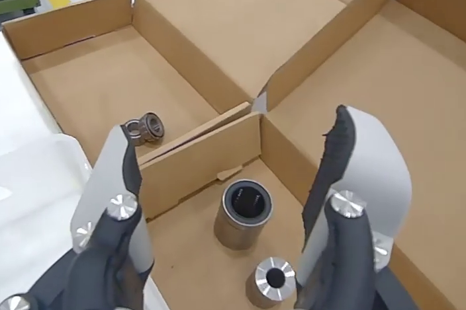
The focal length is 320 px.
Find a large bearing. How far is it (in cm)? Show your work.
Pixel: (246, 206)
Edges: (219, 208), (266, 222)
Size in pixels = √((266 − 219)² + (222 − 208)²) = 49 px
Real size ≈ 4.6 cm
Distance from the camera = focal length × real size / size in pixels = 320 × 4.6 / 49 = 30.0 cm
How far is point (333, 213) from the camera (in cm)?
8.0
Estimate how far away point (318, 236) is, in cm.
8.1
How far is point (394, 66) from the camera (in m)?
0.341
